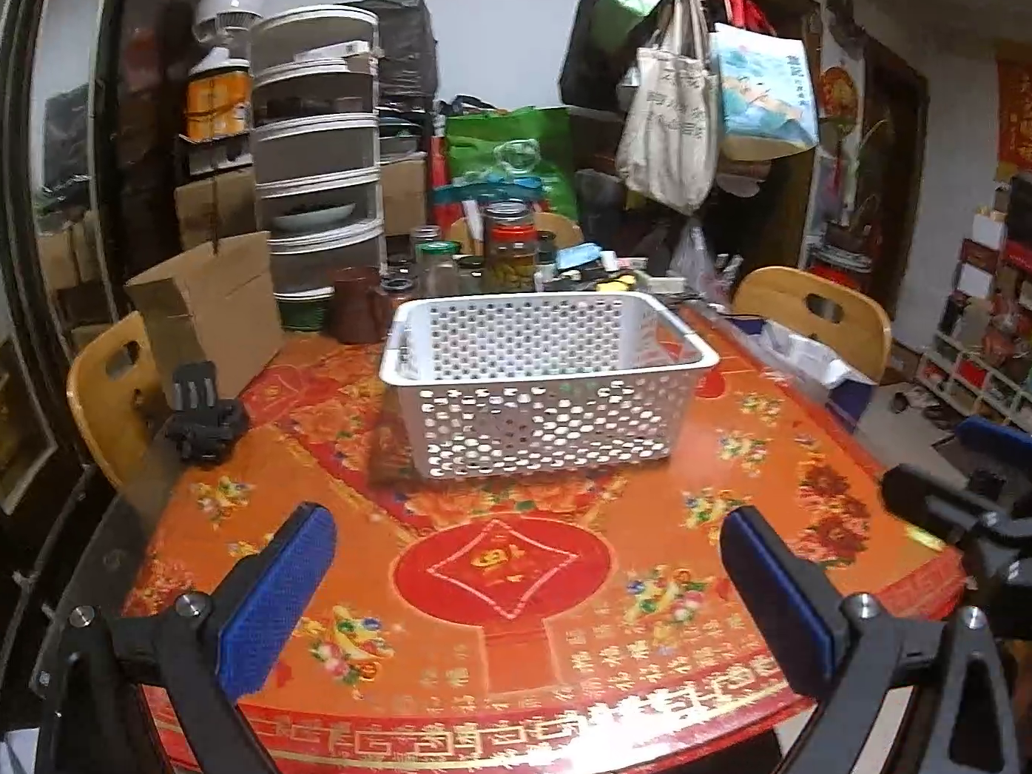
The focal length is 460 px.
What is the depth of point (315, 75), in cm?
56.6
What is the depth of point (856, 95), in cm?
163.3
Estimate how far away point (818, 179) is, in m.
1.867
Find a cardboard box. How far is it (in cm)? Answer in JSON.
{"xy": [208, 305], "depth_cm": 47.4}
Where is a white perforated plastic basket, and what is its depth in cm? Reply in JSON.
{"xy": [504, 382], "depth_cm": 36.7}
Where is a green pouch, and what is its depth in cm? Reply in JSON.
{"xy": [530, 142], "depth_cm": 118.9}
